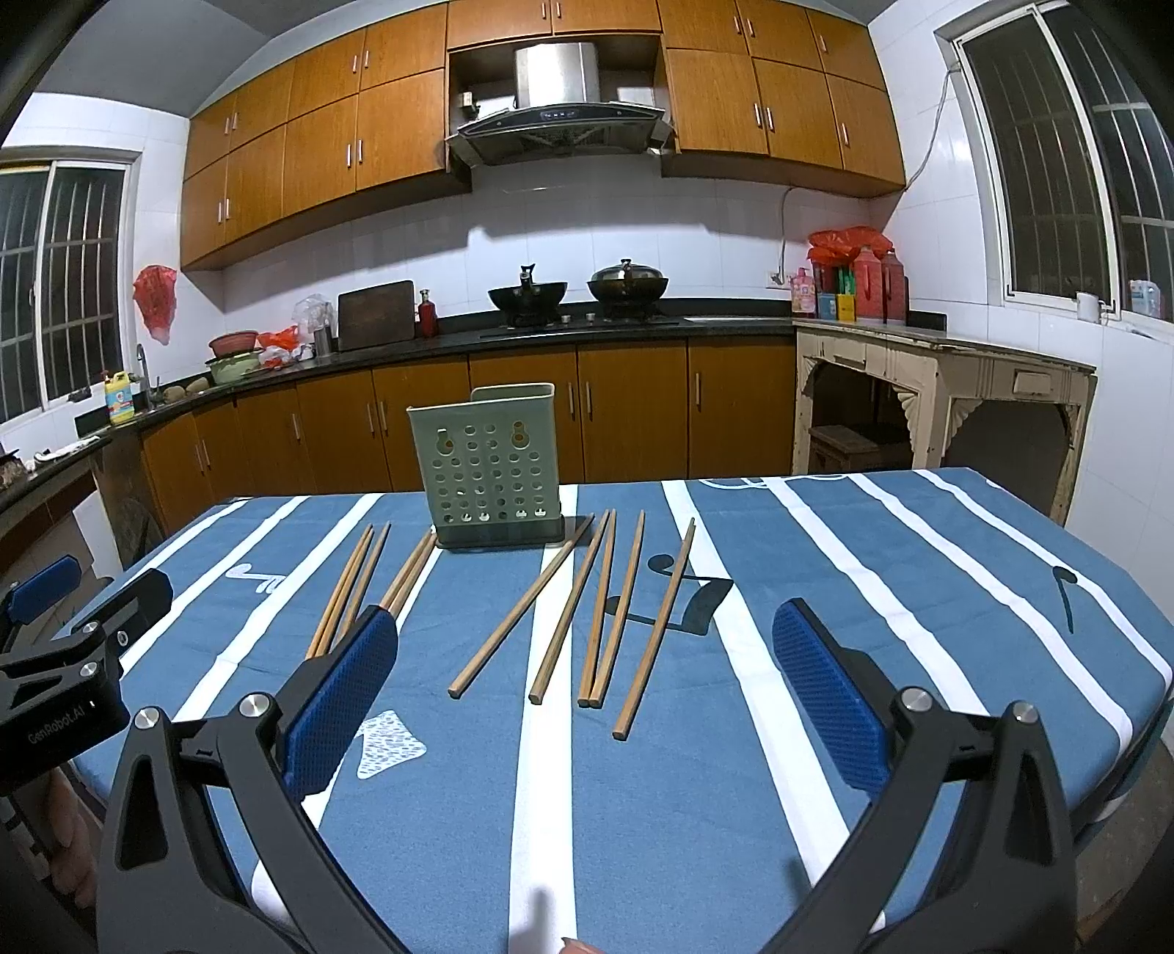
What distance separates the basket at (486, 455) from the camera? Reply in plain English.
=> Close to 404 millimeters.
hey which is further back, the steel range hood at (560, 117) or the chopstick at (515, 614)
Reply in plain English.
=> The steel range hood lies farther out.
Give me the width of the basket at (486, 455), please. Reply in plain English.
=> Somewhere near 129 millimeters.
